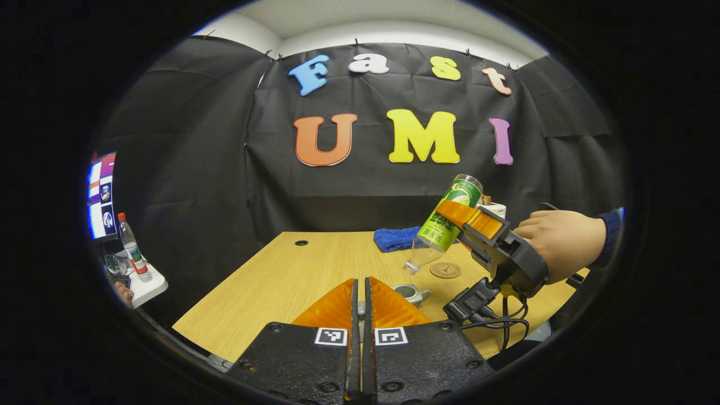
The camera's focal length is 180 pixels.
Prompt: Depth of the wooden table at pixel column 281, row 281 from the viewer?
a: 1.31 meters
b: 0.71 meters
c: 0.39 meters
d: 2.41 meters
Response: c: 0.39 meters

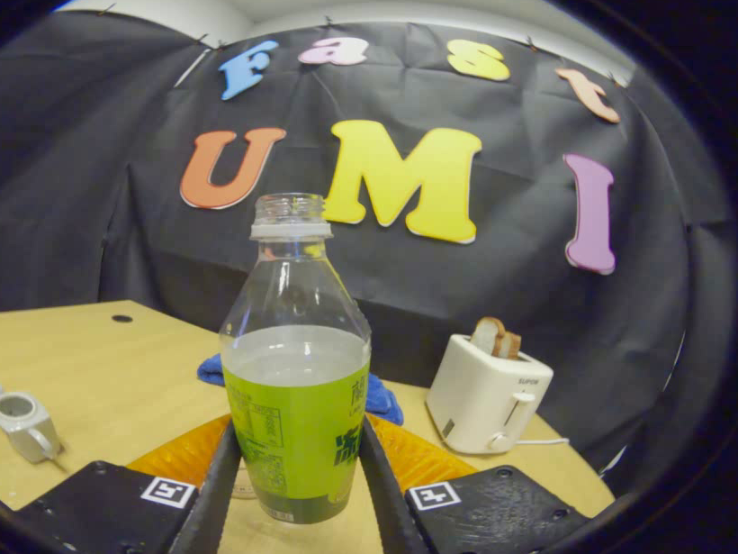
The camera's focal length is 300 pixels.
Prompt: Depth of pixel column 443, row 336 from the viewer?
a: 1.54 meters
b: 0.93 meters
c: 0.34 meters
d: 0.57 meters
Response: d: 0.57 meters

